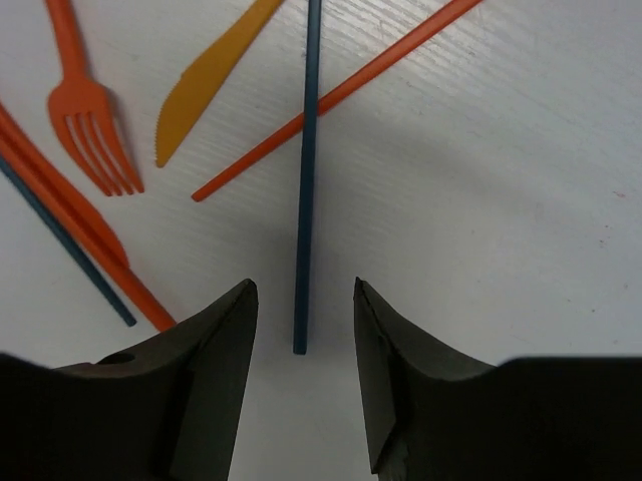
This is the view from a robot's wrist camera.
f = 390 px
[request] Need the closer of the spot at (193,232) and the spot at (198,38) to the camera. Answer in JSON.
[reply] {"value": "spot at (198,38)"}
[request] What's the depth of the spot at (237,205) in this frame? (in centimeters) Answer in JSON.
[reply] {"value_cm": 17.1}
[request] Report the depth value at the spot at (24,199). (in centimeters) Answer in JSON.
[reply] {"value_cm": 17.3}
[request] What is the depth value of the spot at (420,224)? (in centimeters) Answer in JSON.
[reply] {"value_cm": 17.3}
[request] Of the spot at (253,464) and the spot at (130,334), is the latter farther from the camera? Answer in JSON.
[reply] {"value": false}
